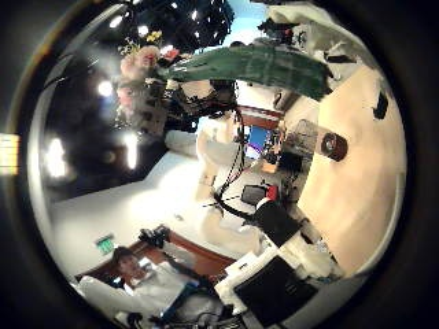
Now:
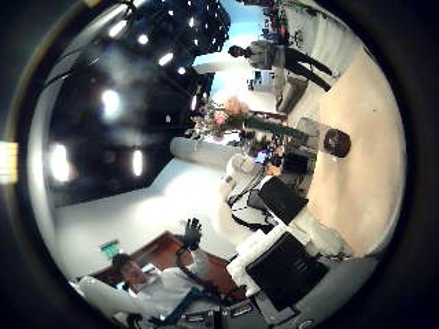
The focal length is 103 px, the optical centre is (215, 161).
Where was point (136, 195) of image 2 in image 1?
[131, 188]
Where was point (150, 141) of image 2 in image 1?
[145, 135]
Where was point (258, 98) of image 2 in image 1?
[257, 94]
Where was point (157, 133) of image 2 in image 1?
hidden
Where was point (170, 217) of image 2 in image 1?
[165, 210]
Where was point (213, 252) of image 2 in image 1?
[207, 246]
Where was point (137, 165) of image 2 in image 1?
[132, 158]
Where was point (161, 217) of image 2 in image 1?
[155, 211]
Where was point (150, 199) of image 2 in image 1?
[144, 192]
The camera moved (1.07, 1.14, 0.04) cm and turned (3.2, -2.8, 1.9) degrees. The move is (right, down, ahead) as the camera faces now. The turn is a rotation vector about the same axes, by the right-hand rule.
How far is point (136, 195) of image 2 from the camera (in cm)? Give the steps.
In image 1: (131, 188)
Lens distortion: too large to triangulate
Depth: about 206.5 cm
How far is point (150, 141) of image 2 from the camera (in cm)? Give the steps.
In image 1: (145, 135)
Lens distortion: too large to triangulate
Depth: about 288.3 cm
